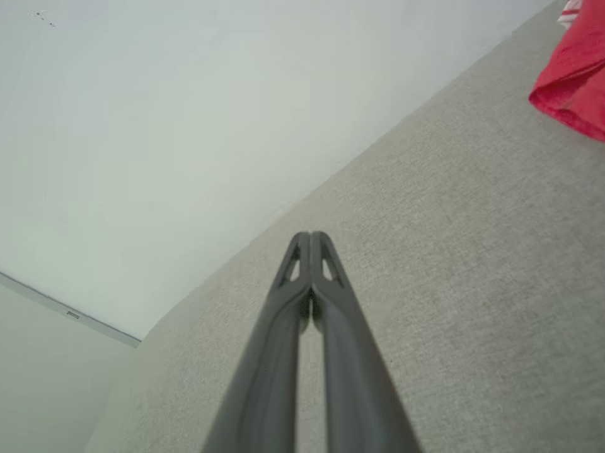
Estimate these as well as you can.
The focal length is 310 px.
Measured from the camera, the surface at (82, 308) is 100.5cm away.
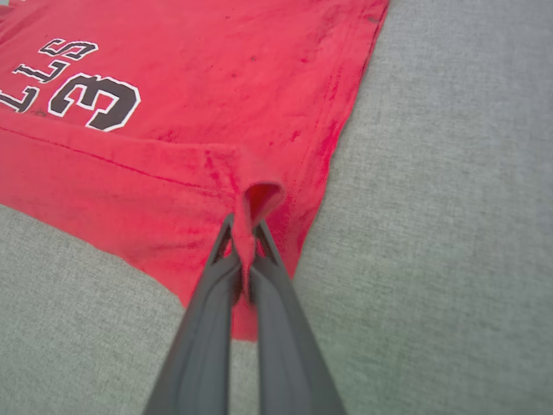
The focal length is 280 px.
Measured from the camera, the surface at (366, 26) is 19.5cm away.
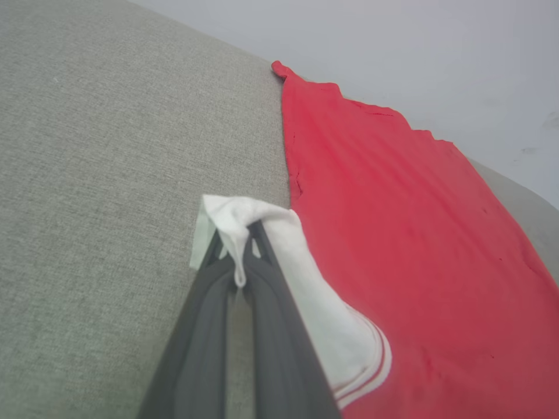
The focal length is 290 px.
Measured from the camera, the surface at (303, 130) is 30.3cm away.
